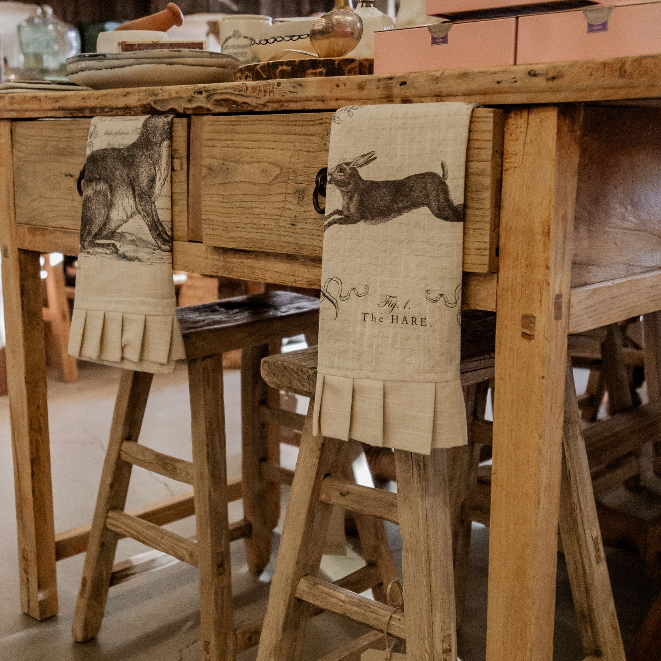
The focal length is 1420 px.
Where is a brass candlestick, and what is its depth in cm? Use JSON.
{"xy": [342, 14], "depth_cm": 230.7}
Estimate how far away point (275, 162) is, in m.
2.191
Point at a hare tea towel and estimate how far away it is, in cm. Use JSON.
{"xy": [394, 277], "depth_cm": 201.9}
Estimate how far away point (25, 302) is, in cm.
285.0
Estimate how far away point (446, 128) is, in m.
1.958
